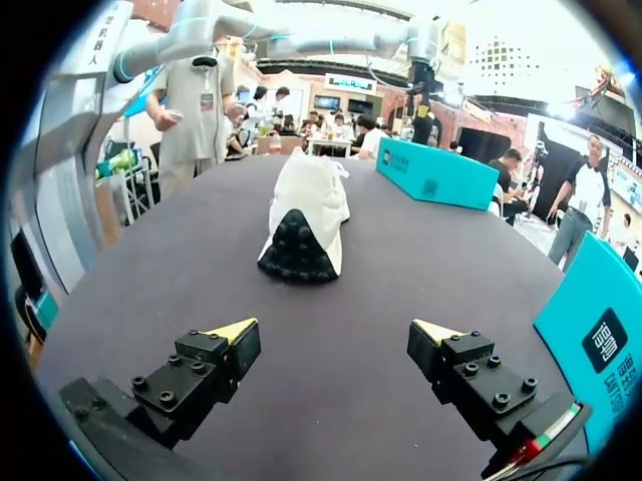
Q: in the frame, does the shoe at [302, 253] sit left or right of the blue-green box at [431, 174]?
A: Left.
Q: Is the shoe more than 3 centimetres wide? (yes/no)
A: Yes.
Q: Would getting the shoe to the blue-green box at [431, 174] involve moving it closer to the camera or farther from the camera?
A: Farther.
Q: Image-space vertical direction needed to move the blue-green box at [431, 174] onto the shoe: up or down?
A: Down.
